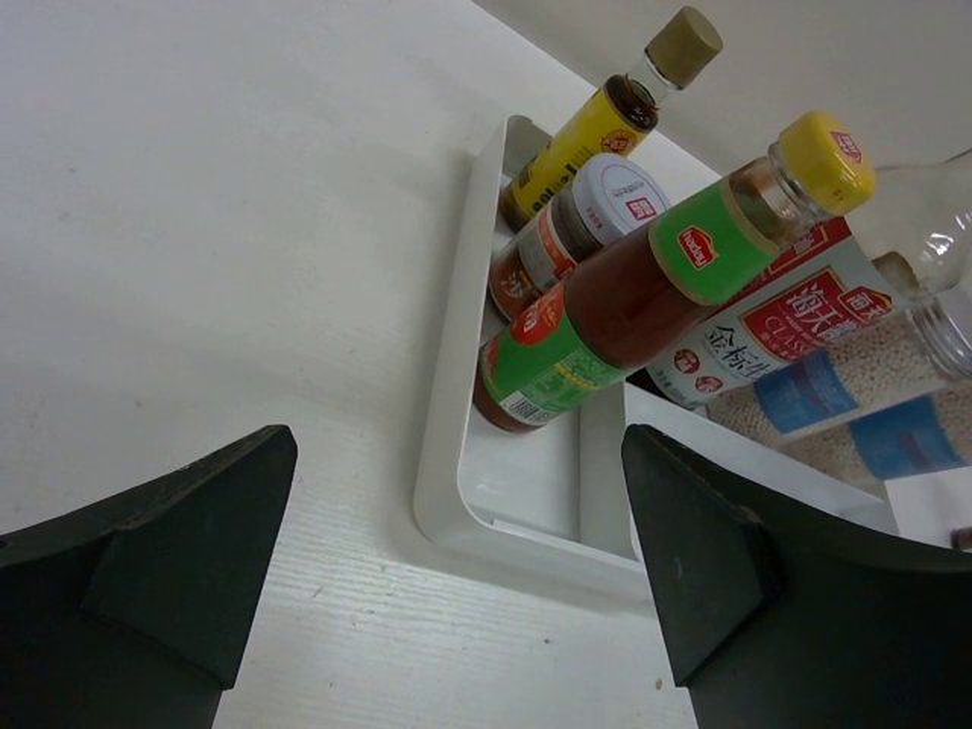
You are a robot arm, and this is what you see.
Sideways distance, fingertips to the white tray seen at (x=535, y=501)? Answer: Right 0.036 meters.
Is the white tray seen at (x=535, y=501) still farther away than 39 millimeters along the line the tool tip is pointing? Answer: Yes.
